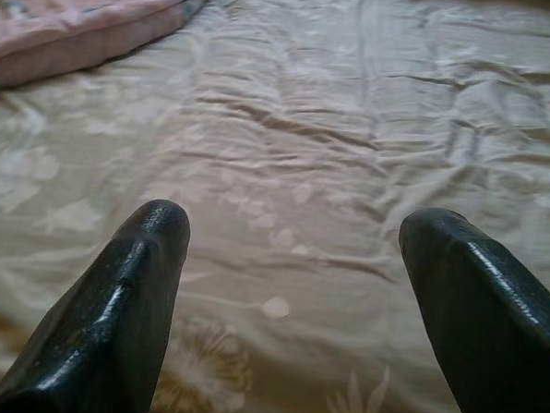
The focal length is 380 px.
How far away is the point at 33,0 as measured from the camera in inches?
27.25

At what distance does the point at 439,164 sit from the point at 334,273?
0.227 metres

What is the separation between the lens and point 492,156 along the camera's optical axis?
0.488 metres

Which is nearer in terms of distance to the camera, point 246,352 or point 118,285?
point 118,285

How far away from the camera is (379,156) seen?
1.555 feet

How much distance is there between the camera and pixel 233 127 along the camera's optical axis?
49.6 centimetres

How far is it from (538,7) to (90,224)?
1.083 metres

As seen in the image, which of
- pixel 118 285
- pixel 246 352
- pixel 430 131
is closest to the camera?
pixel 118 285

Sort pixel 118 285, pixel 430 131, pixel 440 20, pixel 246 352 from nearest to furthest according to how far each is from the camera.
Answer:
1. pixel 118 285
2. pixel 246 352
3. pixel 430 131
4. pixel 440 20

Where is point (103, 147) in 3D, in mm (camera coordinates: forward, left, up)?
(444, 209, 72)

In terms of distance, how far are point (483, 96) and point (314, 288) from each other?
1.554 ft

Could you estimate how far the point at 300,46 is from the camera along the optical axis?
69.0 centimetres

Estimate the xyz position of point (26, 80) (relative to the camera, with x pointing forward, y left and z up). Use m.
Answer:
(0.515, 0.356, 0.179)

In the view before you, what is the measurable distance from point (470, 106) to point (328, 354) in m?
0.469

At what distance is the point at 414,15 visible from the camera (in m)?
0.825

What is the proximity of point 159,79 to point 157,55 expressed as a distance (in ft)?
0.262

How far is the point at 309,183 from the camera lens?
0.430 metres

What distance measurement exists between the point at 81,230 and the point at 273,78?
38.1 centimetres

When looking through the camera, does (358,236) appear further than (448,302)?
Yes

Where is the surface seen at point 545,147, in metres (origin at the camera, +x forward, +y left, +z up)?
(0.508, -0.371, 0.081)

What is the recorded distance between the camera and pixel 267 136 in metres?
0.488

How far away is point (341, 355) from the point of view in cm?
29.5

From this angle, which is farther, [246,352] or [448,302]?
[246,352]
